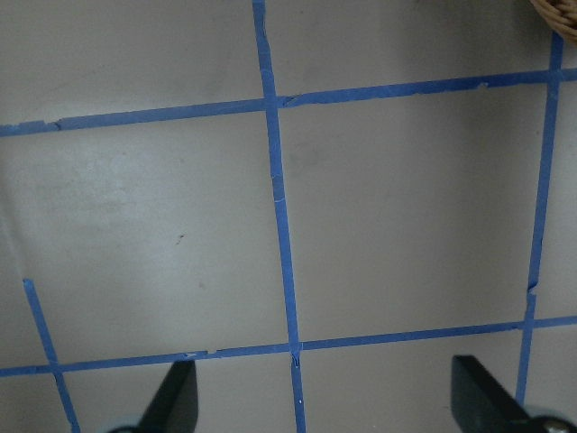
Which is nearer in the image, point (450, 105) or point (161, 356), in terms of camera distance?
point (450, 105)

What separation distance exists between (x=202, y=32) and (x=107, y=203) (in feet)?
0.55

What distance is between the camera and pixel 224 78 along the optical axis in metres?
0.34

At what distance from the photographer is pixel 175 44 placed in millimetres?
331

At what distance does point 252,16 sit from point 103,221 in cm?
21.8

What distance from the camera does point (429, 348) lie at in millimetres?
429

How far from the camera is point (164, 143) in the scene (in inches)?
14.00

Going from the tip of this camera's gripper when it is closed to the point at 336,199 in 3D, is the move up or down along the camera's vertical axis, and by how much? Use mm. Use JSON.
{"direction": "up", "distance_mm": 73}

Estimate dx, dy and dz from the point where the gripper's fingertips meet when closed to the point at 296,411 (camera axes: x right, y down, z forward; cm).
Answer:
(-0.6, 15.2, 29.1)

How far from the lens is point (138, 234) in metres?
0.38

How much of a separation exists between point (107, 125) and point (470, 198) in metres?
0.32

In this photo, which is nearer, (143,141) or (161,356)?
(143,141)

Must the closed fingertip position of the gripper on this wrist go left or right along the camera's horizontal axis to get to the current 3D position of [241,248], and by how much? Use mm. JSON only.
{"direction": "left", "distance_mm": 57}

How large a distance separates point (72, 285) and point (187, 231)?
126 mm

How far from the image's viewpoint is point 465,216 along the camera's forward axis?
0.38 m

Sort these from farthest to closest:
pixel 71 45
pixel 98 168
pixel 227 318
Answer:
pixel 227 318 > pixel 98 168 > pixel 71 45

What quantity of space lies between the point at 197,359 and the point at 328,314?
141 mm

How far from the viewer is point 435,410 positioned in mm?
455

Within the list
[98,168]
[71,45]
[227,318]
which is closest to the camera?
[71,45]

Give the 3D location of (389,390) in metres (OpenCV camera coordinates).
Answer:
(0.104, 0.184, 0.444)

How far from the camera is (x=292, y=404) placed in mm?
448

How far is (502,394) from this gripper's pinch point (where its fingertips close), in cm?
6.5

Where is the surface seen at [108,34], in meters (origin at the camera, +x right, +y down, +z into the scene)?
(-0.142, -0.142, 0.327)

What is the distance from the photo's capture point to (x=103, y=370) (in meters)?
0.43

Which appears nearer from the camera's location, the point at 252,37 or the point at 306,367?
the point at 252,37

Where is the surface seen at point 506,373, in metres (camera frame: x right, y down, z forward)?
(0.227, 0.165, 0.441)

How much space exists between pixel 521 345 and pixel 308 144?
0.30 metres
